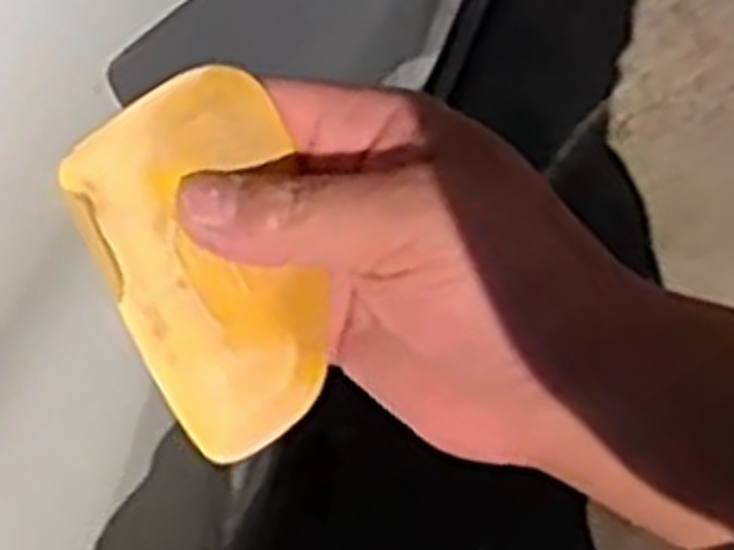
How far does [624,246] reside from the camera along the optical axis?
1567mm

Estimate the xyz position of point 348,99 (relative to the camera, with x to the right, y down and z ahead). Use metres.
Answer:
(-0.005, -0.048, 0.384)

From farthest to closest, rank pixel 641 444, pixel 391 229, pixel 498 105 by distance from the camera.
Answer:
pixel 498 105
pixel 641 444
pixel 391 229

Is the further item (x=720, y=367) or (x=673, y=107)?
(x=673, y=107)

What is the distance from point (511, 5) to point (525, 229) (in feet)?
3.609

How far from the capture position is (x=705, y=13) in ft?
5.191

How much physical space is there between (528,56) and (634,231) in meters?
0.245

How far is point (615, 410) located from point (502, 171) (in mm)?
69

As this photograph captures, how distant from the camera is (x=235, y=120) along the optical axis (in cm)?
37.4

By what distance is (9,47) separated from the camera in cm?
42.2

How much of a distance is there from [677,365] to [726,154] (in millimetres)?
1194

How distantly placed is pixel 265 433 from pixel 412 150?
0.087 m

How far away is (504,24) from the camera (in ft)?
4.707

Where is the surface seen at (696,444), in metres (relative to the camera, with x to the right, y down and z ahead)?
(0.088, 0.045, 0.389)

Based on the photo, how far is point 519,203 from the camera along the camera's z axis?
37.7cm

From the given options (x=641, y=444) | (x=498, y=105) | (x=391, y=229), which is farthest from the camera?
(x=498, y=105)

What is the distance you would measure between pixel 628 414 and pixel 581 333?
0.082 feet

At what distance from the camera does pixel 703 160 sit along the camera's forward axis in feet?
5.024

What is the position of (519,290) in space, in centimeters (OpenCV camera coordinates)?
(3.9, 0.4, 36.9)

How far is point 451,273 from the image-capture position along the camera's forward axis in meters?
0.350

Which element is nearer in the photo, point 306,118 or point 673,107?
point 306,118

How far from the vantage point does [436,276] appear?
0.350 m

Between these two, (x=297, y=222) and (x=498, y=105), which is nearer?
(x=297, y=222)
